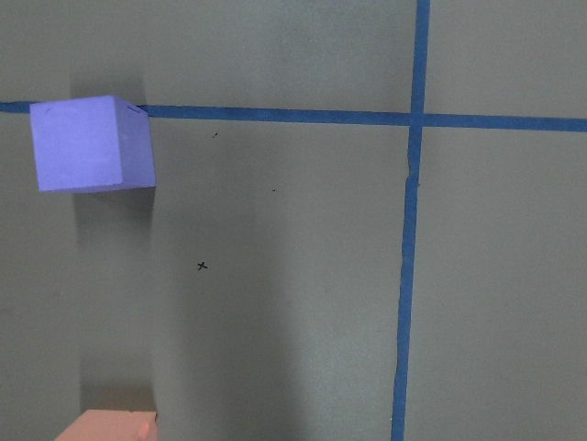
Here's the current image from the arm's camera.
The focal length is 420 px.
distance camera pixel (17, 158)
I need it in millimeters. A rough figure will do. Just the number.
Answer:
349
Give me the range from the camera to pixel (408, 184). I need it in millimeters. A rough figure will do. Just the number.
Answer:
335
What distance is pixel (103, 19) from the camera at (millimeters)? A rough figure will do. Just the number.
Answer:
340
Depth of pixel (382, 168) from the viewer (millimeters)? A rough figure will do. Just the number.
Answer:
336
